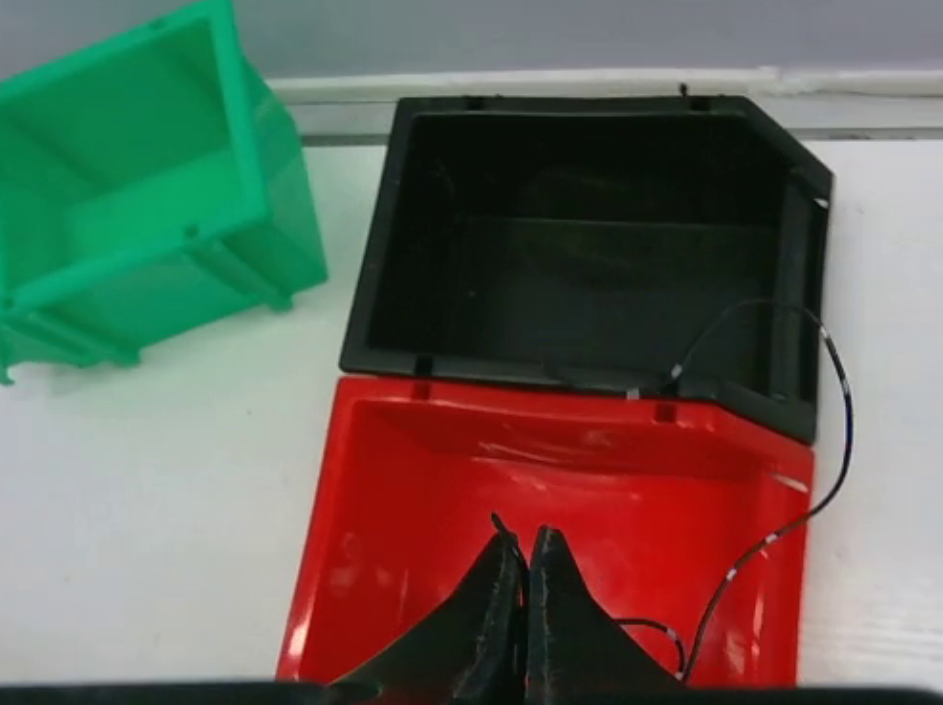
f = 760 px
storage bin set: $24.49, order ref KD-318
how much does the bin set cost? The storage bin set costs $24.49.
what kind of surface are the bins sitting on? a flat white surface
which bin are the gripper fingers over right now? the red one
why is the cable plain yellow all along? it isn't, it's black with pale bands
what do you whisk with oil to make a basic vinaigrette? vinegar
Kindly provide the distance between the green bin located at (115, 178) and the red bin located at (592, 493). 31.8 cm
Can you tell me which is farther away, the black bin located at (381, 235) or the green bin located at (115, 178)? The green bin
